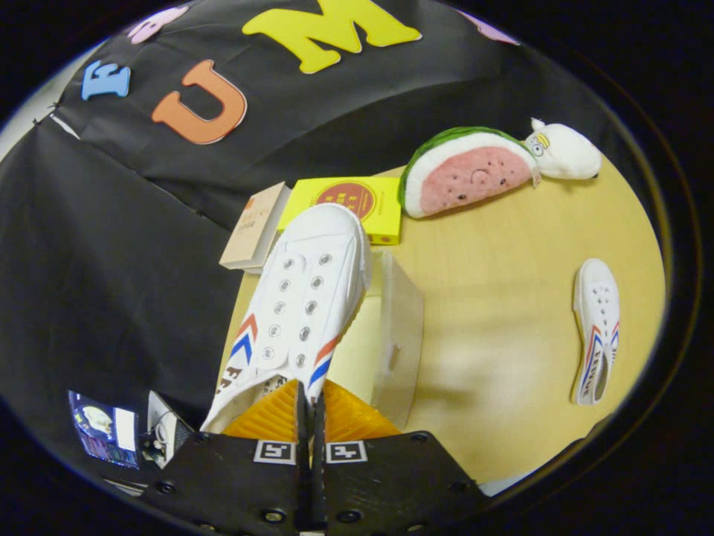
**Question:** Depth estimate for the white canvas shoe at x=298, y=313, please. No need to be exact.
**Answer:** 0.14m

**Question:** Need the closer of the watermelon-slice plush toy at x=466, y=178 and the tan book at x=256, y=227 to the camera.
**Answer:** the watermelon-slice plush toy

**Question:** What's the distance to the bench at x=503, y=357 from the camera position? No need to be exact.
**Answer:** 0.27m

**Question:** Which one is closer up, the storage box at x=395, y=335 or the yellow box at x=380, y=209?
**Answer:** the storage box

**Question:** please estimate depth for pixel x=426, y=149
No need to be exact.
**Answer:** 0.37m

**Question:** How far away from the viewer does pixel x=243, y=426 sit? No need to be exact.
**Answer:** 0.07m

